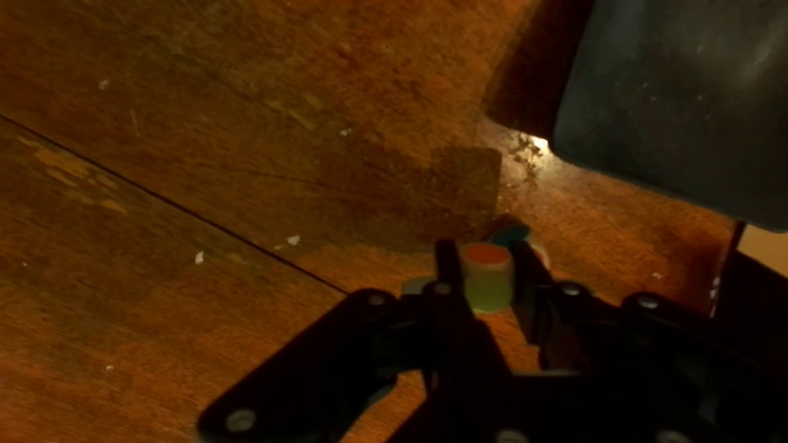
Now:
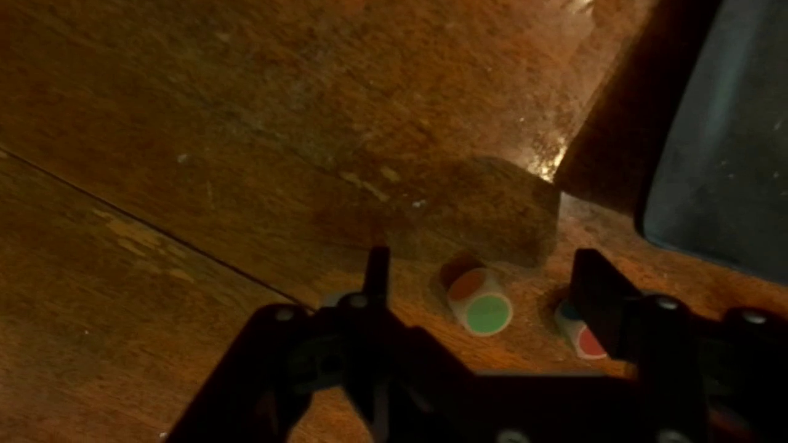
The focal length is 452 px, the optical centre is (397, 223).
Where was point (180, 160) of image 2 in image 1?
[101, 86]
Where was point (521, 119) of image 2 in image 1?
[443, 43]
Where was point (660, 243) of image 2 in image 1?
[576, 162]
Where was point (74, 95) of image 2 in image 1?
out of view
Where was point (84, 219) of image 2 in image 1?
[11, 148]
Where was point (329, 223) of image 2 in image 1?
[257, 152]
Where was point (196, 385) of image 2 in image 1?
[137, 318]
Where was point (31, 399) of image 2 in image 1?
out of view
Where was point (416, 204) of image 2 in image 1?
[343, 133]
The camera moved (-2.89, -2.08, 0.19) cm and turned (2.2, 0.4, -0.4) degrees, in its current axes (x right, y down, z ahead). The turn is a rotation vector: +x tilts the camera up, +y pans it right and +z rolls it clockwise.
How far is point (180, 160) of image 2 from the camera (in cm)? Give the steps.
Match in image 1: (101, 86)
Lens distortion: small
Without the rotation = (101, 86) rotated by (-2.2, -0.4, 0.4) degrees = (101, 102)
Parallax in x = 101 - 180 = -79 px
Pixels from centre = 101 - 397 = -296 px
Depth = (focal length · move right - pixels from centre · move ahead) / parallax = (452 · (-2.89) - (-296) · 0.19) / (-79) = (-1306.28 - (-56.24)) / (-79) = -1250.04 / (-79) = 15.8 cm
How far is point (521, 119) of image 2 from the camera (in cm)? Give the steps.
Match in image 1: (443, 43)
Lens distortion: small
Without the rotation = (443, 43) rotated by (-2.2, -0.4, 0.4) degrees = (440, 63)
Parallax in x = 440 - 521 = -81 px
Pixels from centre = 440 - 397 = 43 px
Depth = (focal length · move right - pixels from centre · move ahead) / parallax = (452 · (-2.89) - 43 · 0.19) / (-81) = (-1306.28 - 8.17) / (-81) = -1314.45 / (-81) = 16.2 cm
